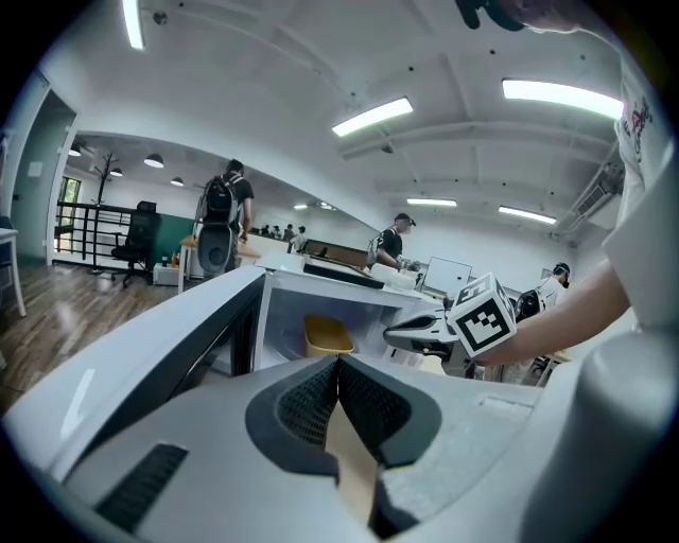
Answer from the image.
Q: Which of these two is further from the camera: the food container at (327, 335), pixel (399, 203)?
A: That's pixel (399, 203).
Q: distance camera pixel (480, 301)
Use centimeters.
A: Somewhere near 14.6 centimeters.
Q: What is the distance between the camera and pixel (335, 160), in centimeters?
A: That's 331.7 centimeters.
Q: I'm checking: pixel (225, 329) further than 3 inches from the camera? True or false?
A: true
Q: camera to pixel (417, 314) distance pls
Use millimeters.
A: It's roughly 276 millimeters from the lens.
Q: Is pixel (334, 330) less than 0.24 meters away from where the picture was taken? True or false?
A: false
